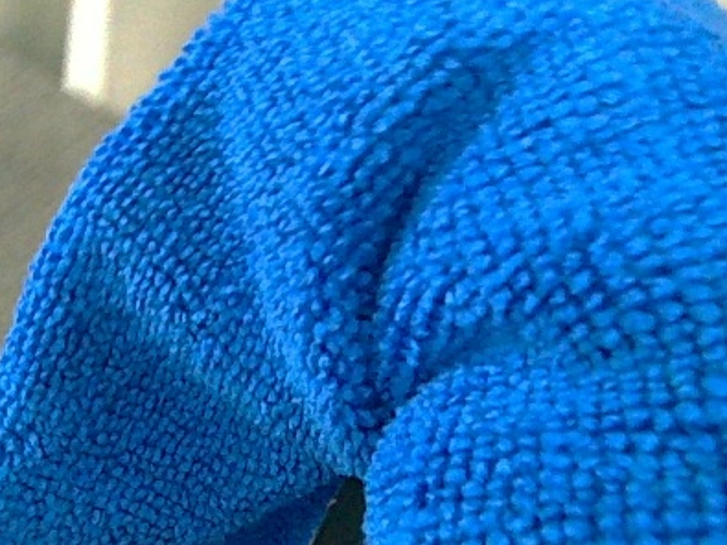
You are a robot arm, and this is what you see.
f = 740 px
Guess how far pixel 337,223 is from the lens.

~6.6cm

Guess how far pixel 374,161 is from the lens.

~6.5cm

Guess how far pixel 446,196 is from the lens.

~6.5cm

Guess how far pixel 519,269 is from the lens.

~6.1cm

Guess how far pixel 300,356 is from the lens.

~7.2cm

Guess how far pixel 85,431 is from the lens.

~9.0cm

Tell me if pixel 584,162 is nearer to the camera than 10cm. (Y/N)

Y

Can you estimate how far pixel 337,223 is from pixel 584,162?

~2.2cm

